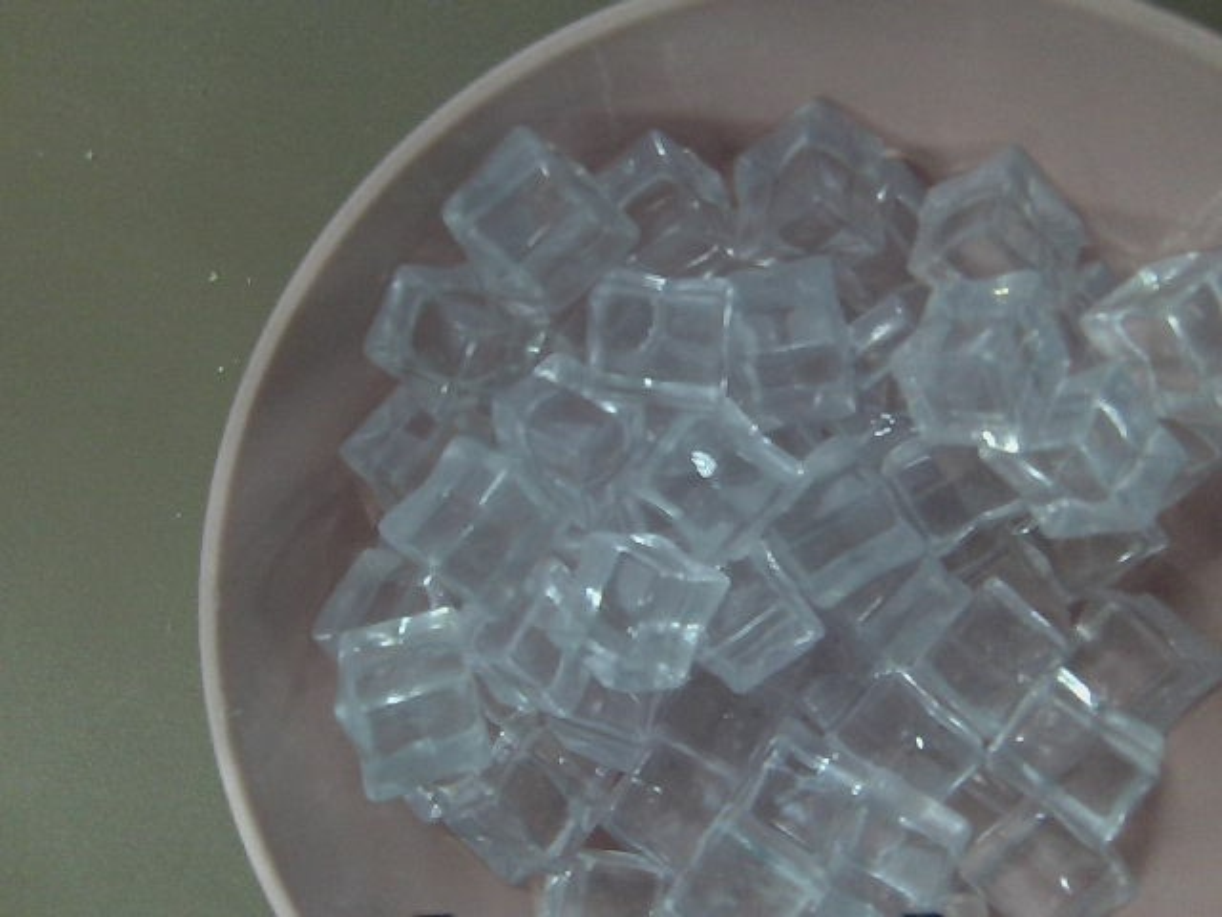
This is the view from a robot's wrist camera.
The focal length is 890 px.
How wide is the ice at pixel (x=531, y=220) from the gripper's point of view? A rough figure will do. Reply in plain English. In reality, the ice at pixel (x=531, y=220) is 3 cm wide.
